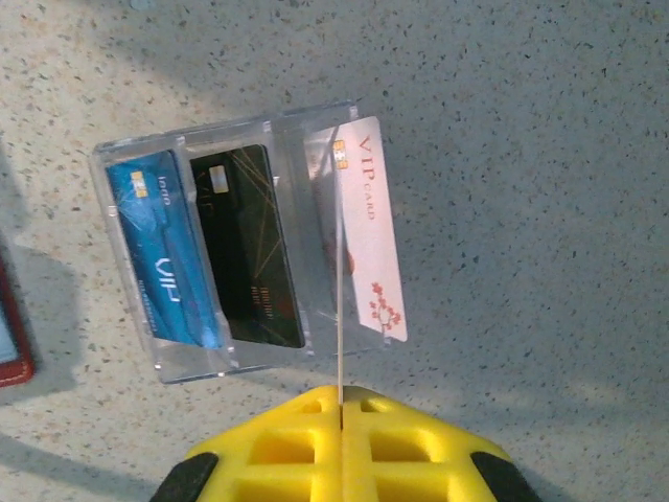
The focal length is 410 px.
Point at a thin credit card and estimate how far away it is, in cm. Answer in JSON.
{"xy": [233, 180], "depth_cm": 16.7}
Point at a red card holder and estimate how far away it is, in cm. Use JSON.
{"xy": [15, 371], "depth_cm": 20.0}
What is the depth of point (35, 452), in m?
0.22
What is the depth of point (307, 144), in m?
0.20
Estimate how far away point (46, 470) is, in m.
0.22
